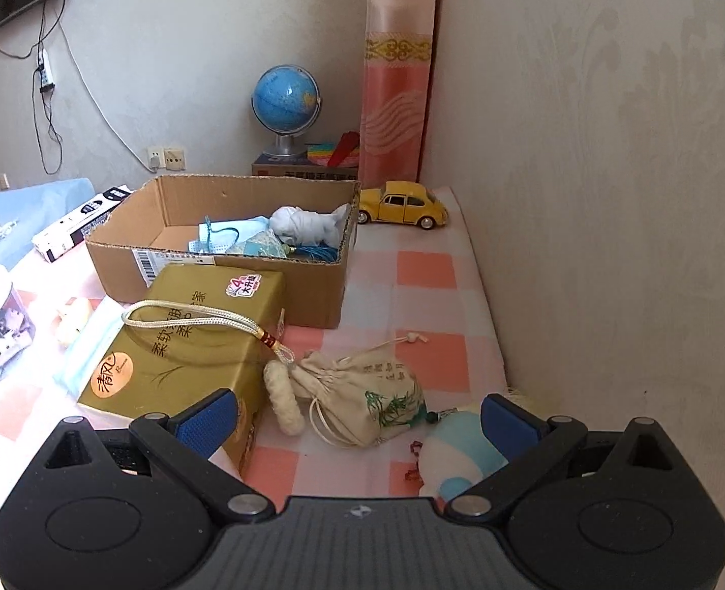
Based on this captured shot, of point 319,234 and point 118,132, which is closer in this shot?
point 319,234

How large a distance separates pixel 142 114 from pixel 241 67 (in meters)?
0.440

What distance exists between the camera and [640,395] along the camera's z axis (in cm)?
12.5

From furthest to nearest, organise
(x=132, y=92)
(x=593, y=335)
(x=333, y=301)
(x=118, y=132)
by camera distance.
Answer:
(x=118, y=132), (x=132, y=92), (x=333, y=301), (x=593, y=335)

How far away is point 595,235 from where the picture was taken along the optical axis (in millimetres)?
174

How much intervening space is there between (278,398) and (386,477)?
7.8 cm

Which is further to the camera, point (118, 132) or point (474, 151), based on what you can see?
point (118, 132)

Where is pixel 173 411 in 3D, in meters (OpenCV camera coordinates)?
(-0.094, 0.057, 0.164)

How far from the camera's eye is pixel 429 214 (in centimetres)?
41.9

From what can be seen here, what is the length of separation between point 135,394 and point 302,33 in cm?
120.9

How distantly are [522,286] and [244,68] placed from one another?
1.208 meters

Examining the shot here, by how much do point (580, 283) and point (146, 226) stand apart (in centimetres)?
39.4

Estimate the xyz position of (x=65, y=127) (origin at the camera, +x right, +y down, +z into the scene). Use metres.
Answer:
(-1.255, -0.725, 1.119)

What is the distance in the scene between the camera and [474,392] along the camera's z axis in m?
0.255

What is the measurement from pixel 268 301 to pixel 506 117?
268 mm

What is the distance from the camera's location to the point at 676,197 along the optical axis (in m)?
0.108

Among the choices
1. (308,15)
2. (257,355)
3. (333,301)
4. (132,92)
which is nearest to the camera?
(257,355)

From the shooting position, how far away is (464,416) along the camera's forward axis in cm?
19.5

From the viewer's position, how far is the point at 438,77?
674mm

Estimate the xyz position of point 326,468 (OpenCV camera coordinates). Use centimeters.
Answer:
(-2.2, 10.2, 20.8)

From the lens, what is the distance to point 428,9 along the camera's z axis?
631mm

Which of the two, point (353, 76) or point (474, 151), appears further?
point (353, 76)

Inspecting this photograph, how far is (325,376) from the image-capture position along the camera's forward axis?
0.221 meters
